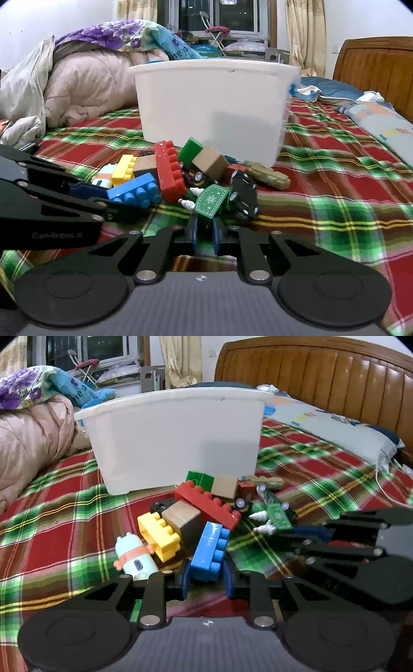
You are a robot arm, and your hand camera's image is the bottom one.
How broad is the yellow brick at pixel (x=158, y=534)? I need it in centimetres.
I'd say 2.9 centimetres.
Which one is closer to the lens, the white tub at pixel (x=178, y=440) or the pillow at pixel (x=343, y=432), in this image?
The white tub is nearer the lens.
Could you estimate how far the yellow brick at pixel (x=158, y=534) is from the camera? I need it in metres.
0.174 metres from the camera.
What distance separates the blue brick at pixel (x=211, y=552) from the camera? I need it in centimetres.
About 14.7 centimetres.
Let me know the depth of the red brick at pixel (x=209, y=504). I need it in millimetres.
Maybe 189 millimetres.
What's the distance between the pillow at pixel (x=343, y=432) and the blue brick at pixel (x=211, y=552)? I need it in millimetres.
Close to 620 millimetres.
